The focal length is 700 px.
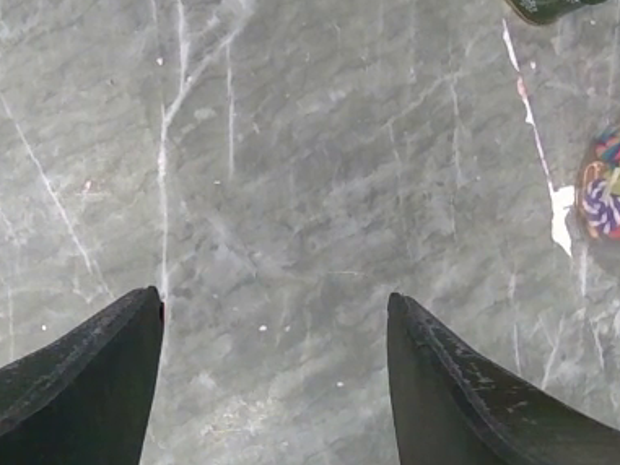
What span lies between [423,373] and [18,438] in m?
0.056

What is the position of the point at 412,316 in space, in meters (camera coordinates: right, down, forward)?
(0.019, 0.015, 0.128)

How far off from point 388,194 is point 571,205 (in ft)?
0.298

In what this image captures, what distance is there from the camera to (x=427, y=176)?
0.325 meters

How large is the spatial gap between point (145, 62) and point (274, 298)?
0.387ft

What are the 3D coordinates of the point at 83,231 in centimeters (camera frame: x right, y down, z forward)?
(-9.8, 0.0, 30.3)

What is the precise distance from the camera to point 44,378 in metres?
0.093

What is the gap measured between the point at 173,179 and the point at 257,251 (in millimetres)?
49

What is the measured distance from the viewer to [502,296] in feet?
1.096

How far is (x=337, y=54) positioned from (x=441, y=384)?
24.3cm

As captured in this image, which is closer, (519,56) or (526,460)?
(526,460)

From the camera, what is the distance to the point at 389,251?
0.324 meters

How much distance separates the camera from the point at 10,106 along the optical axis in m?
0.295

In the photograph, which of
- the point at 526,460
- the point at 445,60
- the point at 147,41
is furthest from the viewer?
the point at 445,60

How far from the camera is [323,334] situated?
0.322 meters

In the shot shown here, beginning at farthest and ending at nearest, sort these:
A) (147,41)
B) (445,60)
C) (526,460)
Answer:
(445,60)
(147,41)
(526,460)

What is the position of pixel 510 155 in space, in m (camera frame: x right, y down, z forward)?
(0.094, -0.036, 0.330)

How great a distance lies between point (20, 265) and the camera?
300 millimetres

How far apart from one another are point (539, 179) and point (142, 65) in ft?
0.621

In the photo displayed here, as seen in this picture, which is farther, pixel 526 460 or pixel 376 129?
pixel 376 129

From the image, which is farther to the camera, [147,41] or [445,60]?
[445,60]

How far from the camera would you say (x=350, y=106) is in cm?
31.7

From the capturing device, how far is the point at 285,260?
31.7 cm
